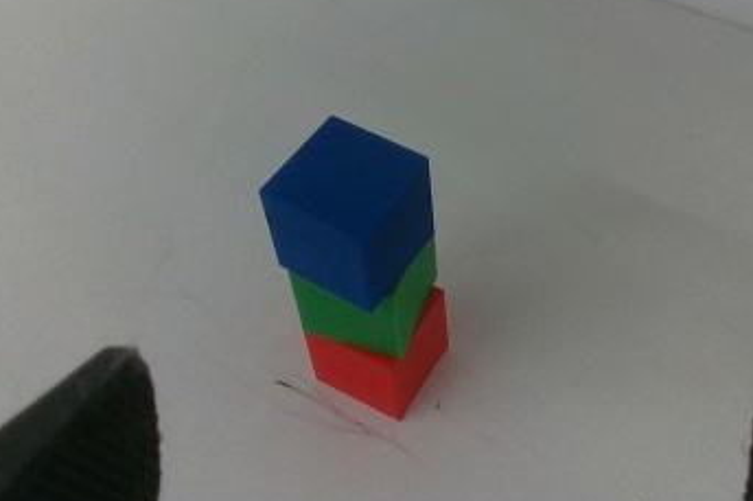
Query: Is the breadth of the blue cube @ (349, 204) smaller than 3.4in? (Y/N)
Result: Y
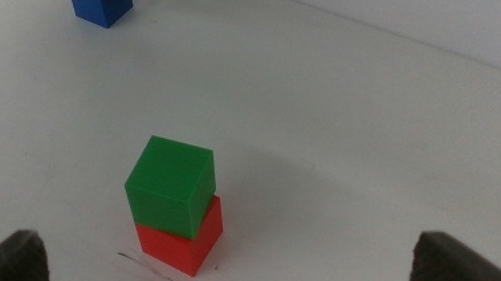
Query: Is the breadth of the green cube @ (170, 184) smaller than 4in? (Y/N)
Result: Y
